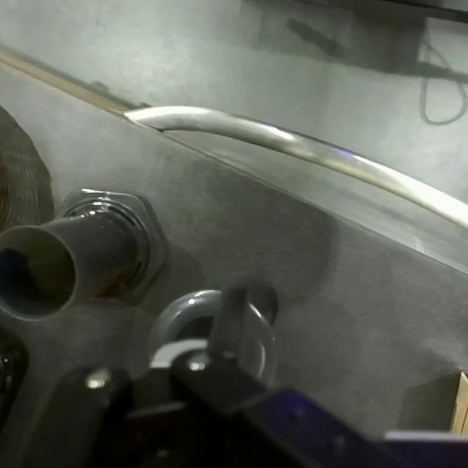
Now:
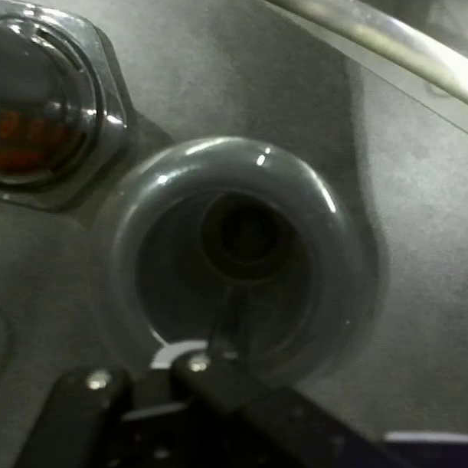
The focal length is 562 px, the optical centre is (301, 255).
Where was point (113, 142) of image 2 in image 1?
[158, 263]
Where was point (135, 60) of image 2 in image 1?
[166, 213]
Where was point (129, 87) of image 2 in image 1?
[163, 229]
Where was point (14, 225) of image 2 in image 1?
[106, 315]
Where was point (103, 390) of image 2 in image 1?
on the gripper
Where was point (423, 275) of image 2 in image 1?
[354, 321]
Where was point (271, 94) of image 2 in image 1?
[247, 223]
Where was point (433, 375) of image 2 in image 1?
[370, 383]
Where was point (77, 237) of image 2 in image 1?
[143, 318]
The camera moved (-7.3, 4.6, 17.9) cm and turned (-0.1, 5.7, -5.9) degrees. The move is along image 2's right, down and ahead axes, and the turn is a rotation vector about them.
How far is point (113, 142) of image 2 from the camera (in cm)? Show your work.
Same point in image 1: (158, 263)
Lens distortion: small
Corrected for the turn = (158, 263) rotated by (0.1, -5.7, 5.9) degrees = (97, 244)
Disparity in y = 244 - 142 = 102 px
Pixels from centre = 244 - 255 = -11 px
Depth = (focal length * move down - pixels from centre * move ahead) / disparity = (562 * 4.6 - (-11) * 17.9) / 102 = (2585.2 - (-196.9)) / 102 = 2782.1 / 102 = 27.3 cm
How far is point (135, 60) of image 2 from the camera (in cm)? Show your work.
Same point in image 1: (166, 213)
Lens distortion: small
Corrected for the turn = (166, 213) rotated by (0.1, -5.7, 5.9) degrees = (111, 194)
Disparity in y = 194 - 60 = 134 px
Pixels from centre = 194 - 255 = -61 px
Depth = (focal length * move down - pixels from centre * move ahead) / disparity = (562 * 4.6 - (-61) * 17.9) / 134 = (2585.2 - (-1091.9)) / 134 = 3677.1 / 134 = 27.4 cm
